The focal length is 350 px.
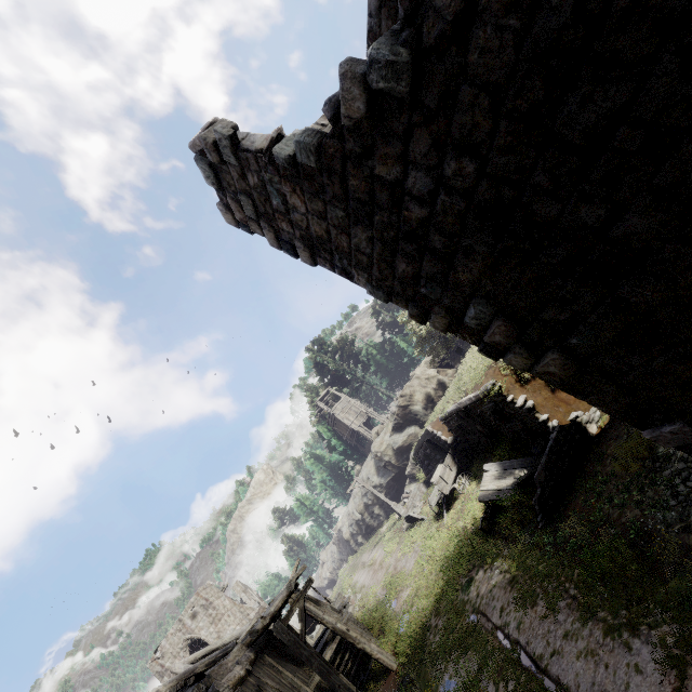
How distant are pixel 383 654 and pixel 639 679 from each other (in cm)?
1066

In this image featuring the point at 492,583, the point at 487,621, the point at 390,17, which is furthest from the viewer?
the point at 492,583

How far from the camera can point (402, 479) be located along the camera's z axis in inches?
1258

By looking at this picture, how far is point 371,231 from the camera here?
5023 mm

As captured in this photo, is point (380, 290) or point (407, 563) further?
point (407, 563)

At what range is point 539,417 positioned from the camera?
1087 cm

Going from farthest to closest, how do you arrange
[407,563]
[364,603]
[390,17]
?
[364,603], [407,563], [390,17]

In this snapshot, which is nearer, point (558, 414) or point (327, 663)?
point (327, 663)

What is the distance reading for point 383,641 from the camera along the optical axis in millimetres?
15375

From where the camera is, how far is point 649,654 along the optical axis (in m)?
5.17

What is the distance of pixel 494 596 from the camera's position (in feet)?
31.7

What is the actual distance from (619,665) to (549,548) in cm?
352

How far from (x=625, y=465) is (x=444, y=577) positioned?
336 inches

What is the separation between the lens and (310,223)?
5.75 meters

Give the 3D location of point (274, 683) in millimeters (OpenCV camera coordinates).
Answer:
(-2288, 10750, 11008)

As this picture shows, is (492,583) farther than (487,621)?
Yes

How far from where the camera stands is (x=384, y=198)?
4.38m

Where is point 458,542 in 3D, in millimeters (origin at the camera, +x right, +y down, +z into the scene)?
(4192, 7280, 12836)

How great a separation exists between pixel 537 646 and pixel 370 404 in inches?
2184

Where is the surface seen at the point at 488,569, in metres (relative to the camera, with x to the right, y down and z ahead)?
(4.43, 6.95, 10.77)

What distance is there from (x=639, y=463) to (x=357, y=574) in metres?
28.8

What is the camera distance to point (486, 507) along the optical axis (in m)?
12.8

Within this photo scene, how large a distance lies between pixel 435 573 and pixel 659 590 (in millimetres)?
10306
